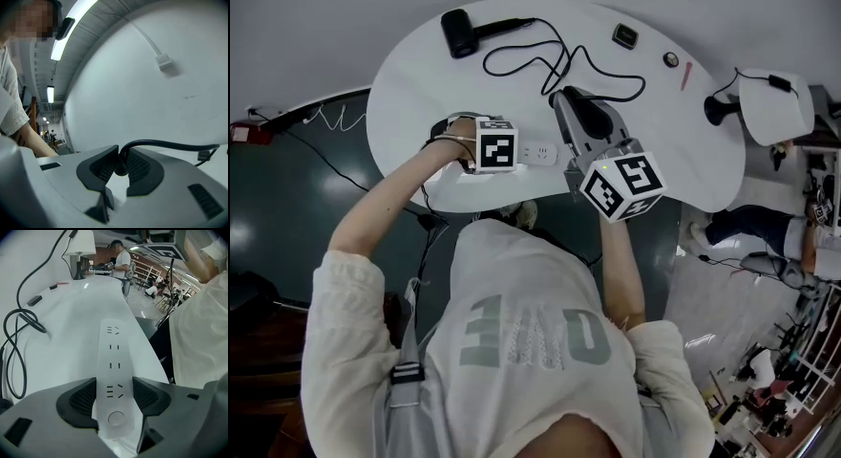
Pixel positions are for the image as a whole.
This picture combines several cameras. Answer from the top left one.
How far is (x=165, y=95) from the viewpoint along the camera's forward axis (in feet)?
1.067

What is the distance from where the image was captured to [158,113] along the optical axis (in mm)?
364

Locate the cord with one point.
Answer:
(168, 144)

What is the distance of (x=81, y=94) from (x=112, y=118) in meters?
0.896

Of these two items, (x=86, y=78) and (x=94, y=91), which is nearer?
(x=94, y=91)

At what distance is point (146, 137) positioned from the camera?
43.2cm

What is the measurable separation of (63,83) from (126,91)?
2465 millimetres

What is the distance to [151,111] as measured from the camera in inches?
15.58

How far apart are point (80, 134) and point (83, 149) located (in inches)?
14.12

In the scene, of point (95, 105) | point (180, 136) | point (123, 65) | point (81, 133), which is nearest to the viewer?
point (180, 136)

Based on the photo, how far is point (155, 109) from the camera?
1.237 feet

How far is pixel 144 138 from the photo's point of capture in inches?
17.39

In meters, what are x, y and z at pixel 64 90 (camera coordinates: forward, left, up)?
(2.294, 1.958, 0.908)

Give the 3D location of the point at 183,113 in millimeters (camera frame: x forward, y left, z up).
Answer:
(261, -387, 3)

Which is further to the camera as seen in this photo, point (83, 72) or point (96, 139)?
point (83, 72)

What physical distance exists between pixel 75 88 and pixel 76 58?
2.364 feet

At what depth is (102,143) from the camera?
2.694ft

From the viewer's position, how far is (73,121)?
170.8 cm
